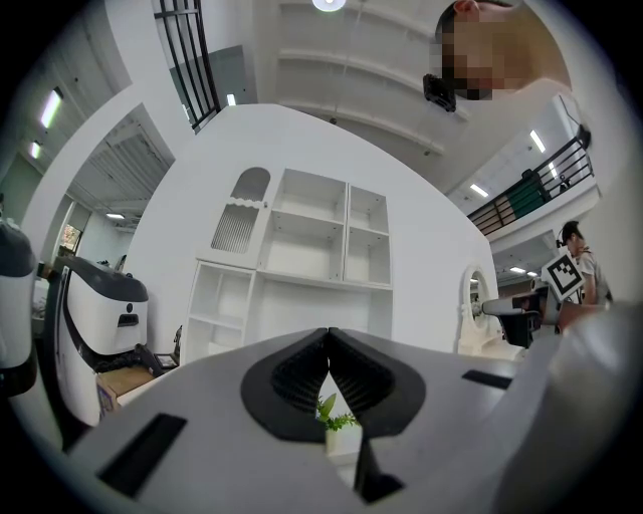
**Of the two, the point at 216,308 and the point at 414,198, which is closest to the camera? Return JSON.**
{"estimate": "point at 216,308"}

**Seen from the camera, which is farther off, the point at 444,265 or the point at 262,208? Return JSON.**
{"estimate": "point at 444,265"}

**quick q: the point at 215,189 under 1600 millimetres from the cam? Return JSON.**
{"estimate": true}

**Of the point at 327,202 and the point at 367,326, which one is farther from the camera? Return JSON.**
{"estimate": "point at 327,202"}

**how far is the point at 414,198 from the point at 262,208 in real life
I need it in mm. Return JSON.**
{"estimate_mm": 1432}

**how far is the point at 216,308 from the point at 367,326 in real life
I need it in mm. Return JSON.**
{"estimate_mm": 947}

